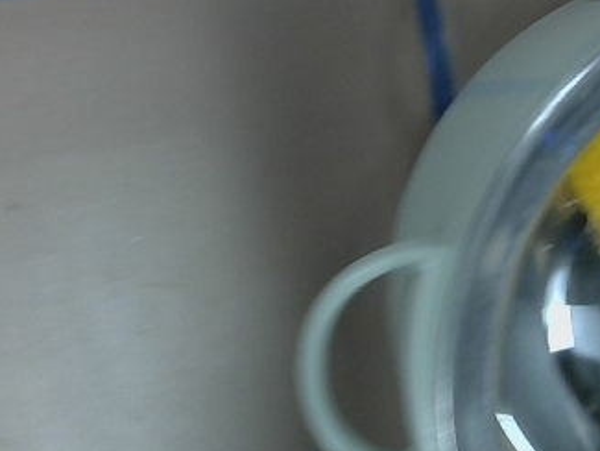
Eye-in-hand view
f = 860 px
What's the camera depth reading for the spot at pixel <578, 135>?
=> ~216 millimetres
Depth to the spot at pixel <303, 170>, please.
=> ~352 millimetres
Could you tell me how far apart the spot at pixel <303, 170> and the spot at pixel <8, 176> really are?
=> ~120 millimetres
Is it the case that the spot at pixel <28, 390> is closer to the camera than the spot at pixel <582, 278>?
=> nope
What's the depth of the spot at pixel <517, 0> in this frame?
=> ~337 millimetres
Camera-to-spot at pixel <8, 176> range?
=> ~357 millimetres
Find the distance between the spot at pixel <65, 315> and the camera.
=> ~366 millimetres
how far the spot at pixel <578, 135> from the spot at pixel <28, 390>
=> ~260 millimetres
